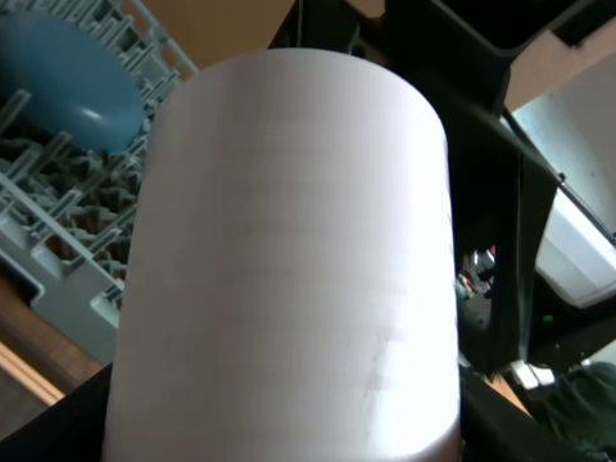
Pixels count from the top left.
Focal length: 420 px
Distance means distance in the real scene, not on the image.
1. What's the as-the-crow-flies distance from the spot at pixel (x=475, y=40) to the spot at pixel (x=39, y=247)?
15.2 in
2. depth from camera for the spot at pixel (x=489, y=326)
4.6 in
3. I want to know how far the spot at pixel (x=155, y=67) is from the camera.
28.9 in
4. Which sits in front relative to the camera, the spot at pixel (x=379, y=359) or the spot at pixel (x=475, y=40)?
The spot at pixel (x=379, y=359)
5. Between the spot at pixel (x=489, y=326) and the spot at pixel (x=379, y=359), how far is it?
2.8 in
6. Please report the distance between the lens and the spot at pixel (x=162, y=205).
2.8 in
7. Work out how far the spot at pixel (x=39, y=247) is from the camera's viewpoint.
14.6 in
